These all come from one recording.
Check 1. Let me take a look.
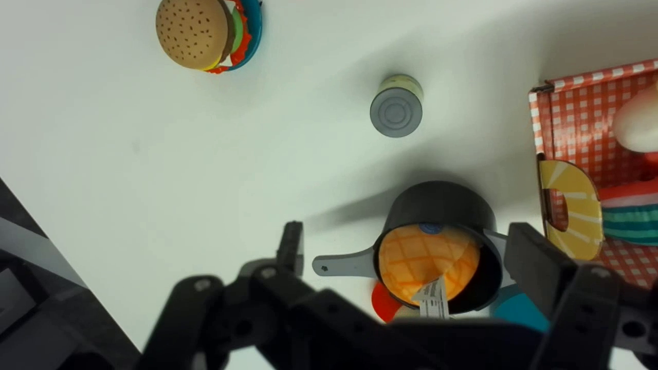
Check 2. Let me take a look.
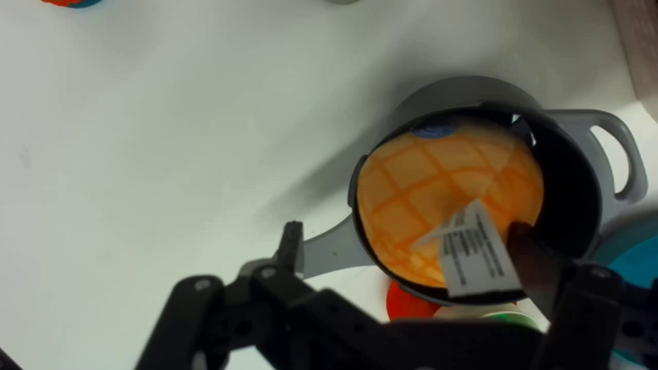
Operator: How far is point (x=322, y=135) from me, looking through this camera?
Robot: approx. 27.8 cm
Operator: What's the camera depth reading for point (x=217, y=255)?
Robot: approx. 33.9 cm
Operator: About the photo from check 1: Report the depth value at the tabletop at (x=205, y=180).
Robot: approx. 46.7 cm
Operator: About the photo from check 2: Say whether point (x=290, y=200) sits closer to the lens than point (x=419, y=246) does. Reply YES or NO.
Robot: NO
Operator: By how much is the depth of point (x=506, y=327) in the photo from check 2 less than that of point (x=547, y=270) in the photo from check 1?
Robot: 3.4 cm
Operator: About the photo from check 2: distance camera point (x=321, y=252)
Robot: approx. 23.2 cm
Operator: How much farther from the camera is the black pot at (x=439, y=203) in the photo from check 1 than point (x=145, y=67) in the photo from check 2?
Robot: 5.5 cm
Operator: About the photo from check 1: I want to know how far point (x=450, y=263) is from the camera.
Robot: approx. 30.7 cm
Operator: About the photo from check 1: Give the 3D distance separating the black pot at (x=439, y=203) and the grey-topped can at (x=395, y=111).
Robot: approx. 9.5 cm
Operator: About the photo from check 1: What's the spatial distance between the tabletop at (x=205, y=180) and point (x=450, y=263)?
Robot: approx. 30.6 cm
